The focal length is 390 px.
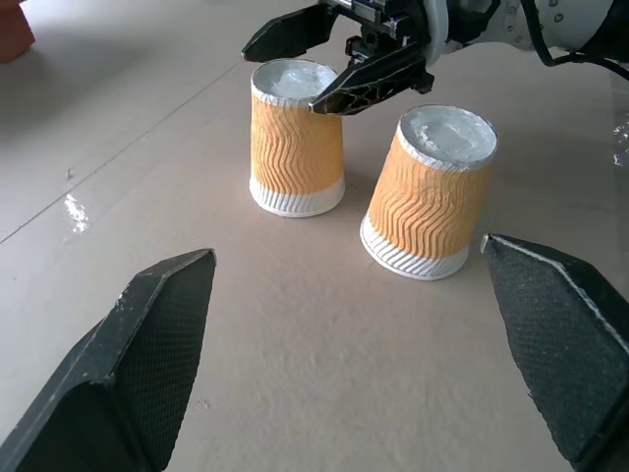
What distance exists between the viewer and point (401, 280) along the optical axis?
23.7 cm

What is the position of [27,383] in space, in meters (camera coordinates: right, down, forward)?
(-0.146, 0.074, 0.193)

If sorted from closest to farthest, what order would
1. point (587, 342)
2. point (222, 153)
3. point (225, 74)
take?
point (587, 342) → point (222, 153) → point (225, 74)

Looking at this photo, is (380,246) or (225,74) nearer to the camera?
(380,246)

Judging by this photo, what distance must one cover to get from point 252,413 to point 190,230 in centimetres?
12.8

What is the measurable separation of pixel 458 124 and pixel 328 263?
11.0cm

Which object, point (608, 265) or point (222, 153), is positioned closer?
point (608, 265)

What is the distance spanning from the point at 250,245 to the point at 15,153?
22.4cm

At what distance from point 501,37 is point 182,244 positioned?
0.25 metres

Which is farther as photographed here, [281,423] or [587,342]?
[281,423]

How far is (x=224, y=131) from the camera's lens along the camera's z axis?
336mm

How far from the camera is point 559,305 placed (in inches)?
2.79

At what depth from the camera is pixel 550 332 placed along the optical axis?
74 mm

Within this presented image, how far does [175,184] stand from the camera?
0.29m

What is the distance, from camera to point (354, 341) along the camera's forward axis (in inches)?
8.28

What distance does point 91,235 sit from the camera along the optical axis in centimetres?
25.6

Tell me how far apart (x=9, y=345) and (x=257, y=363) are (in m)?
0.14

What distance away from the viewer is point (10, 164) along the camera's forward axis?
0.993 ft

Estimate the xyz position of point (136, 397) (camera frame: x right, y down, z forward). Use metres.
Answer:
(-0.029, 0.026, 0.061)

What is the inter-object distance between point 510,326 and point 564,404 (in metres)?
0.02

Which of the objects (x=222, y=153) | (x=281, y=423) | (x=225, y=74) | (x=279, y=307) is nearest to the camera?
(x=281, y=423)

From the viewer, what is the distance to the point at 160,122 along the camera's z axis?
343mm

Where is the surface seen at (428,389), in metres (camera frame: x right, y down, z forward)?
(0.057, 0.076, 0.193)
